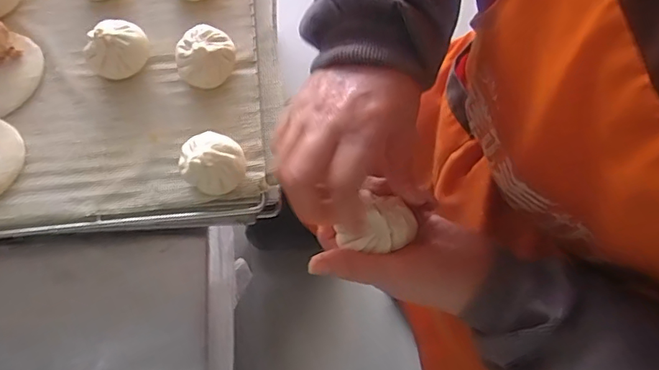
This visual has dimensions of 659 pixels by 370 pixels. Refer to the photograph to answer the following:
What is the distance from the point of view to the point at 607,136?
0.244m

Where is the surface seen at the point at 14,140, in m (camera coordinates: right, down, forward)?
(-0.290, -0.041, 0.454)

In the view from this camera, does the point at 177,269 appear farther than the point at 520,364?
Yes

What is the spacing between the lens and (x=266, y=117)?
0.479m

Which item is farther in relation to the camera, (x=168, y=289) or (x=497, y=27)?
(x=168, y=289)

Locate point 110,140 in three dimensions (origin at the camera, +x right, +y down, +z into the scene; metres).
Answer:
(-0.204, -0.041, 0.459)

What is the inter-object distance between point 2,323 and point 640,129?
0.513m

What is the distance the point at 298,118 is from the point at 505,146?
0.141 metres

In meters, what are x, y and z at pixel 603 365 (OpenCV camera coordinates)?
(0.163, 0.108, 0.293)

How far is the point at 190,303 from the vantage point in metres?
0.460

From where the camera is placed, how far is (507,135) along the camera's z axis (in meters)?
0.325

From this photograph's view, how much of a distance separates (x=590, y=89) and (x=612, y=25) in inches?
1.28

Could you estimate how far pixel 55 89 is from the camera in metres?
0.473

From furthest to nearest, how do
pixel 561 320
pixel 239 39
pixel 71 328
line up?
pixel 239 39
pixel 71 328
pixel 561 320

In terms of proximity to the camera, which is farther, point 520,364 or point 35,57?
point 35,57

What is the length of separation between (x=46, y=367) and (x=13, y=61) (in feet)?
0.950

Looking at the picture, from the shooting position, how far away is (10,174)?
0.443 m

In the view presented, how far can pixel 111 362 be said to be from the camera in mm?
432

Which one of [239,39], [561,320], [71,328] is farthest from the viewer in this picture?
[239,39]

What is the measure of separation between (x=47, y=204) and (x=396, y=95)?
33.3cm

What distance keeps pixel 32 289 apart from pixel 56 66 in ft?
0.710

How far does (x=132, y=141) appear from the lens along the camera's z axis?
0.459 meters

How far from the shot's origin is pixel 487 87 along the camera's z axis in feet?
1.098
